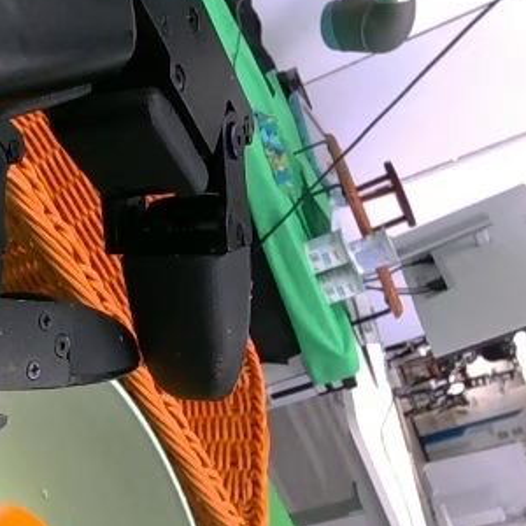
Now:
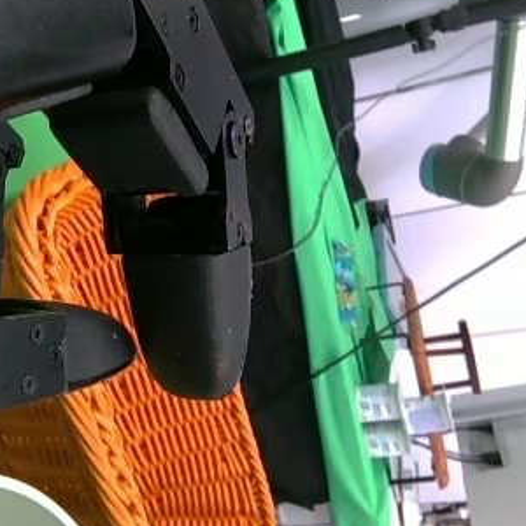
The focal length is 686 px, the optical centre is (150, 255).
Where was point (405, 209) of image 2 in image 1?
[315, 74]
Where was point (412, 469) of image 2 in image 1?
[368, 306]
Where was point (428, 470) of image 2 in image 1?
[383, 305]
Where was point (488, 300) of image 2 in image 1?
[400, 139]
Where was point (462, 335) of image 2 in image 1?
[389, 176]
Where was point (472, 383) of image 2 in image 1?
[407, 217]
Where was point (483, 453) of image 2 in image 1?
[428, 282]
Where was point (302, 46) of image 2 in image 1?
out of view
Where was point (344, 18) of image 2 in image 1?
out of view
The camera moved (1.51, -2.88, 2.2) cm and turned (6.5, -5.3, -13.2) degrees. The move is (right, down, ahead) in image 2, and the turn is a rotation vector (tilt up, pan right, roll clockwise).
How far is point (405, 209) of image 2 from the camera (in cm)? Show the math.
In image 1: (315, 74)
Lens distortion: small
Without the rotation = (315, 74) rotated by (-6.5, 5.3, 13.2) degrees = (408, 200)
Parallax in y = 200 - 209 = -9 px, too small to triangulate
Depth by eye ~ 193.4 cm
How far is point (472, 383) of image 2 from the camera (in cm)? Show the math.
In image 1: (407, 217)
Lens distortion: small
Without the rotation = (407, 217) rotated by (-6.5, 5.3, 13.2) degrees = (476, 364)
Parallax in y = 364 - 383 = -19 px
Pixels from centre = 364 - 255 = 109 px
Depth = (focal length * move down - pixels from centre * move ahead) / parallax = (686 * (-2.88) - 109 * 2.2) / (-19) = (-1975.68 - 239.8) / (-19) = -2215.48 / (-19) = 116.6 cm
